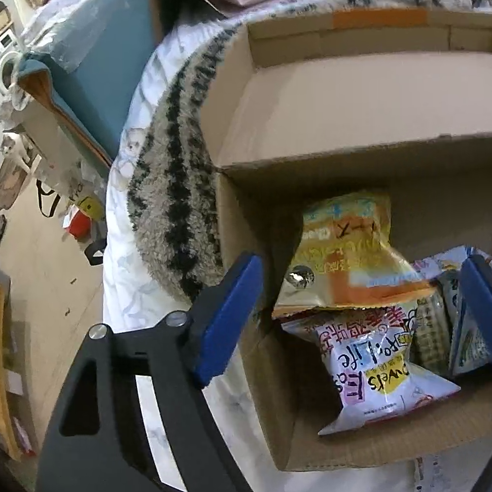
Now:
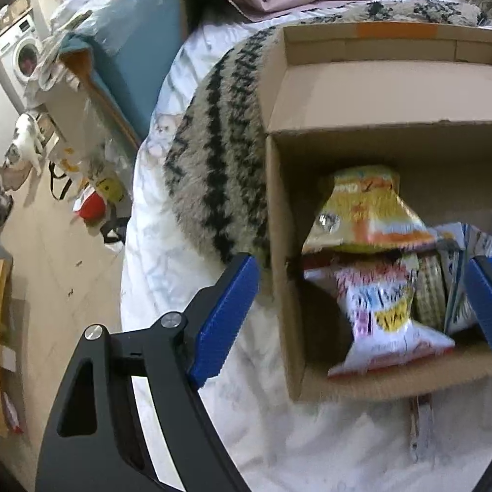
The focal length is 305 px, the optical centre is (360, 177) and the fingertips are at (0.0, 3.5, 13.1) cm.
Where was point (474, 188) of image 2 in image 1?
[480, 202]
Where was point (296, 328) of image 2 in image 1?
[279, 385]
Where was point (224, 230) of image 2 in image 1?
[190, 273]
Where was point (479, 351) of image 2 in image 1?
[489, 395]
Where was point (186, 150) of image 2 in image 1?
[147, 176]
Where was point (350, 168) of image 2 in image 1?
[325, 201]
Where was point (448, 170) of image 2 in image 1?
[448, 183]
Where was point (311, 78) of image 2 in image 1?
[281, 82]
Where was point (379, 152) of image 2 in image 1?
[363, 174]
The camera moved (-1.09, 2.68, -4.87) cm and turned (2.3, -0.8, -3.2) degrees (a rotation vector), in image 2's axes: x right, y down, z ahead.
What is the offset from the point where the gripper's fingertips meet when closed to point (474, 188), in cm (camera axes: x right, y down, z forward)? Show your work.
Same point in image 1: (480, 202)
Lens distortion: small
With the camera's turn undone = (480, 202) rotated by (-2.3, 0.8, 3.2) degrees = (484, 221)
Parallax in y = 221 - 188 = 33 px
Pixels from centre = 221 - 177 = 44 px
Depth = (focal length × move down - pixels from centre × move ahead) / parallax = (305 × 2.68 - 44 × (-4.87)) / 33 = (817.4 - (-214.28)) / 33 = 1031.68 / 33 = 31.3 cm
Right of the camera ≈ 12.3 cm
Down from the camera ≈ 1.2 cm
Offset = (right, down, depth) - fingertips = (12.3, 1.2, 31.3) - (0.0, 3.5, 13.1) = (12.3, -2.3, 18.2) cm
Between the fingers? no
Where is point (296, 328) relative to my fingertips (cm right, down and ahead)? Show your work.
Same point in image 1: (279, 385)
Lens distortion: too large to triangulate
Depth ≈ 20.3 cm
Right of the camera ≈ -4.7 cm
Down from the camera ≈ 11.2 cm
Offset = (right, down, depth) - fingertips = (-4.7, 11.2, 20.3) - (0.0, 3.5, 13.1) = (-4.7, 7.7, 7.2) cm
Between the fingers? no
